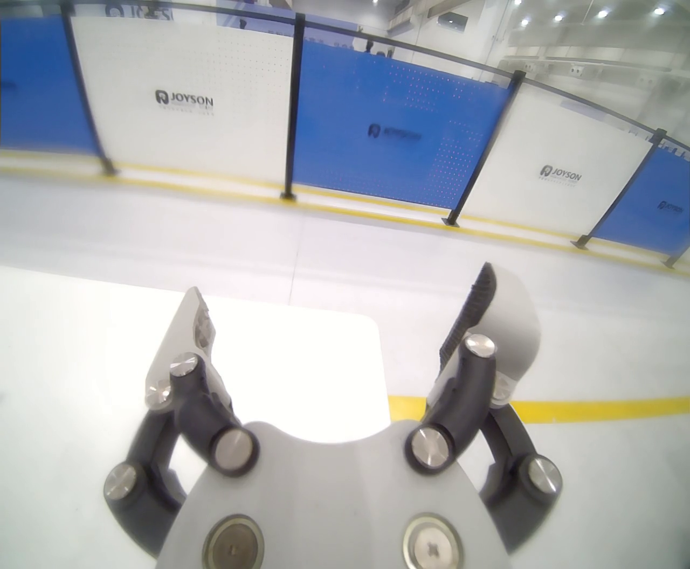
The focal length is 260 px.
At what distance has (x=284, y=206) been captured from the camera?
2.015 meters

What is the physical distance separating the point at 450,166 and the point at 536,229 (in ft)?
3.963

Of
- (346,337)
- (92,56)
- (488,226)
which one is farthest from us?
(488,226)

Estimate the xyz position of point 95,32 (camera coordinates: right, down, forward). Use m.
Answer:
(-1.573, -1.541, 1.433)

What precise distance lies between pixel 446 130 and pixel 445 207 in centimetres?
64.9

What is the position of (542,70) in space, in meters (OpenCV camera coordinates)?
(1.738, -1.768, 2.089)

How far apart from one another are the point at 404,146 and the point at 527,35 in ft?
5.620

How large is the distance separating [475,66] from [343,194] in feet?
4.132

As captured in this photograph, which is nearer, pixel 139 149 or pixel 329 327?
pixel 329 327

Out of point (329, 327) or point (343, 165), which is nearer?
point (329, 327)

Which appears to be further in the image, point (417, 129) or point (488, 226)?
point (488, 226)

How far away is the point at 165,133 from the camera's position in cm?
188.0

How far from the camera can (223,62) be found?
1.585 meters

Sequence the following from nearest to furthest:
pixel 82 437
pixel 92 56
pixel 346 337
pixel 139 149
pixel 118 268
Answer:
pixel 82 437, pixel 346 337, pixel 118 268, pixel 92 56, pixel 139 149

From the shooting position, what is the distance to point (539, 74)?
6.853ft

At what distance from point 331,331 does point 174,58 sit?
2.131 meters

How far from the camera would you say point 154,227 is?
5.300 ft

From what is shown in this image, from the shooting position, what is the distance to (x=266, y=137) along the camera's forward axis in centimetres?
189.8

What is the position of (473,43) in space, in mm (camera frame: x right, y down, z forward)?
(1083, -1902, 2010)

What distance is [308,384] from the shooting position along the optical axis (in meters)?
0.383

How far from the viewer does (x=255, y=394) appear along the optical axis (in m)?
0.359

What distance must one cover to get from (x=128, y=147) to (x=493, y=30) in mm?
3206

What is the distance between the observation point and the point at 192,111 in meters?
1.776
